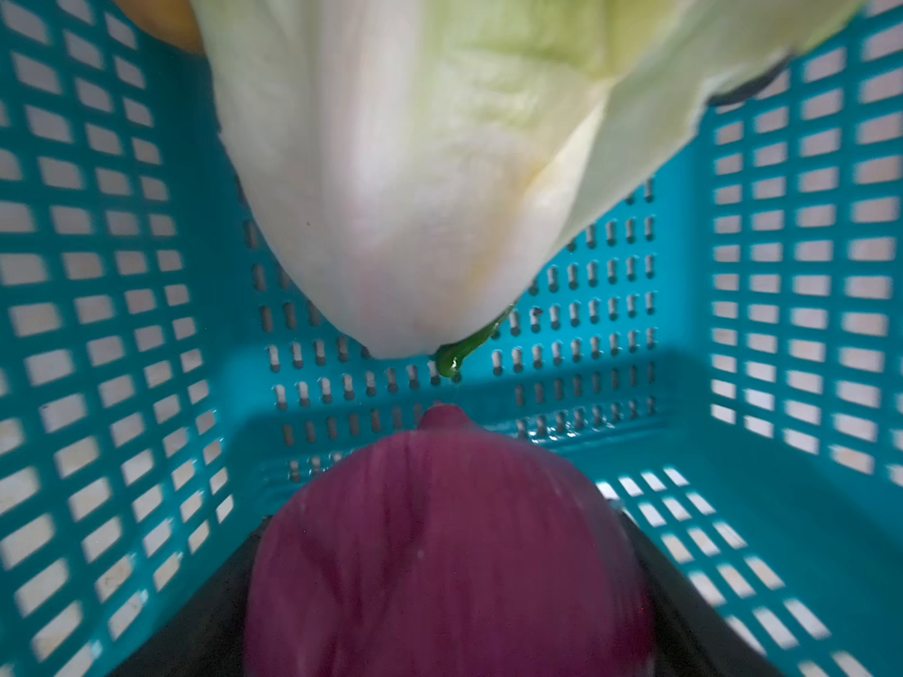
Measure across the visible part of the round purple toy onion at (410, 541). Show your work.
Real size ≈ 6.3 cm
Edge pixels: (261, 541), (628, 541)
Apparent size = 628 - 261 = 367 px
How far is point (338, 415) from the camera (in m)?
0.158
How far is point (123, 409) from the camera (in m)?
0.105
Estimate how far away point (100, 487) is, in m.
0.096
